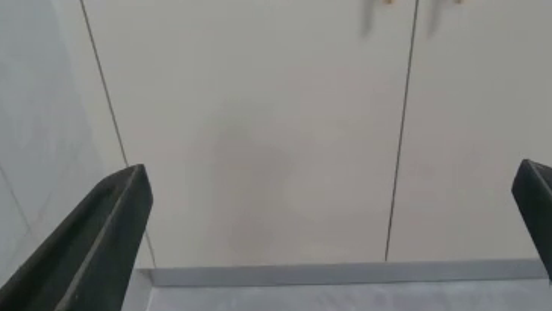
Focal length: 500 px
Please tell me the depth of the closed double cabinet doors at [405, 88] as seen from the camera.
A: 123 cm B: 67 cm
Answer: B
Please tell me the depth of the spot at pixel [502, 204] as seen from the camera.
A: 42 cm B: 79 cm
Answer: B
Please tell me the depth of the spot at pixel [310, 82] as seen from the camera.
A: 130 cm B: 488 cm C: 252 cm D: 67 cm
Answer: D
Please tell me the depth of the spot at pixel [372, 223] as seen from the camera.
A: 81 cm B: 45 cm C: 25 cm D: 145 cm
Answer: A
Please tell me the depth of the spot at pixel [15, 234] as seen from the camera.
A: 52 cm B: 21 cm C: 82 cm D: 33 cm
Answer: A
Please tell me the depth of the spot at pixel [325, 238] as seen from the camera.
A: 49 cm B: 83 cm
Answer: B
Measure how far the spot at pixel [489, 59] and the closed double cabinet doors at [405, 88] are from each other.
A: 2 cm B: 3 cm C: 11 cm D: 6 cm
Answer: C
